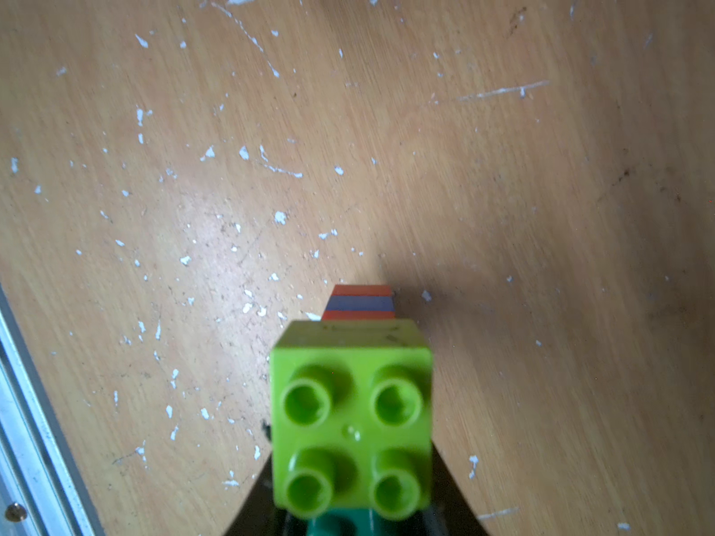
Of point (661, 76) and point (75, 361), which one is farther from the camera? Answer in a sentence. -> I think point (75, 361).
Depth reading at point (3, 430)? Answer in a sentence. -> I'd estimate 23.7cm.
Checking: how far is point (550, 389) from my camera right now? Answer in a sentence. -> I'd estimate 21.7cm.
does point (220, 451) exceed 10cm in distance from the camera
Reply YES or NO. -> YES
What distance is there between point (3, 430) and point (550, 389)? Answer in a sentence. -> I get 43.2cm.
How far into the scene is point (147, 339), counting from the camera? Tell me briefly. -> Roughly 22.8cm from the viewpoint.
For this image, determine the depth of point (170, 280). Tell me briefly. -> Maybe 22.3cm.
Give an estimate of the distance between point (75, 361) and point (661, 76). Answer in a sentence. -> It comes to 46.1cm.
